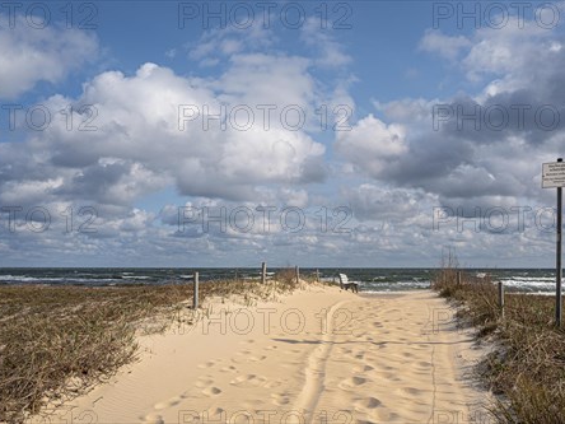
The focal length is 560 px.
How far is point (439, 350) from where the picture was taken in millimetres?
10175

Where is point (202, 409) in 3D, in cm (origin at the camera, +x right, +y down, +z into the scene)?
(-97, 242, 693)

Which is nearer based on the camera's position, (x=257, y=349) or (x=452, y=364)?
(x=452, y=364)

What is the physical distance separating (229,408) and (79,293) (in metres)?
25.7

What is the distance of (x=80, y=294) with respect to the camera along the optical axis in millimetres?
29205

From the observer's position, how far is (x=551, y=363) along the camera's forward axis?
7447 mm

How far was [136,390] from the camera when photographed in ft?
25.8

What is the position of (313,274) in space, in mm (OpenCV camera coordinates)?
(1883, 3760, 33828)

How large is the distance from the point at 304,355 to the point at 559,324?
4638mm

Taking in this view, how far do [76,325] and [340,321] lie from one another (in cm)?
727

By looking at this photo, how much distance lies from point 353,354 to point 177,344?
131 inches

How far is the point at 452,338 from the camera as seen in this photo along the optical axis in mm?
11380

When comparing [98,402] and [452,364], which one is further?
[452,364]

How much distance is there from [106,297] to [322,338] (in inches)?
529

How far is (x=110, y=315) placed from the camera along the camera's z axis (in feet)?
43.2

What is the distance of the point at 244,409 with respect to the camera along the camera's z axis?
6.87 meters

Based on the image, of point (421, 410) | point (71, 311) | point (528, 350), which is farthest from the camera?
point (71, 311)

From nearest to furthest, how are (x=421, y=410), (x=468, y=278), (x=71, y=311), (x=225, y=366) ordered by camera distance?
(x=421, y=410), (x=225, y=366), (x=71, y=311), (x=468, y=278)

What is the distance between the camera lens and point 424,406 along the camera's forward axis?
6.77 metres

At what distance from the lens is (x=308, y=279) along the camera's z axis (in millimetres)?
29031

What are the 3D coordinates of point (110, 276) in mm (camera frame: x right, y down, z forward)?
(-21932, 8295, 72657)

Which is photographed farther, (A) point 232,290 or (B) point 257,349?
(A) point 232,290

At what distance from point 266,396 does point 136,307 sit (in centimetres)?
760
